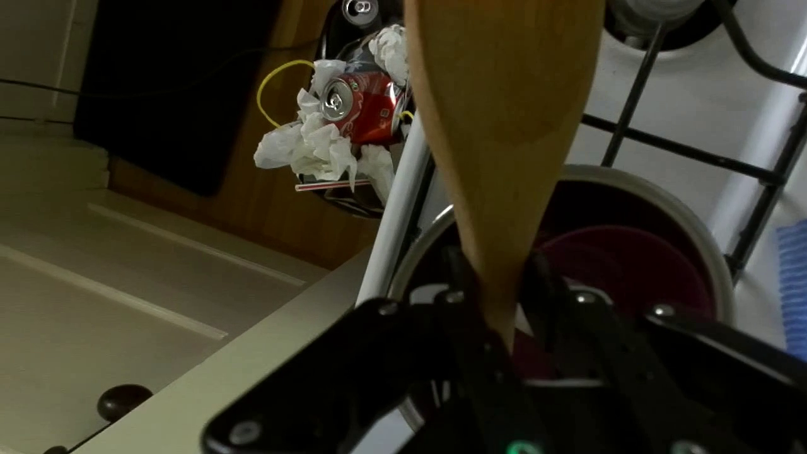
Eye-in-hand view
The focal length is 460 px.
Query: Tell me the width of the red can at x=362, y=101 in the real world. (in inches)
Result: 4.2 inches.
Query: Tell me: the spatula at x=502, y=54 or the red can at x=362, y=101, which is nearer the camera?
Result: The spatula.
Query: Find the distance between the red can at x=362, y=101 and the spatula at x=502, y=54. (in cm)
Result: 49.7 centimeters.
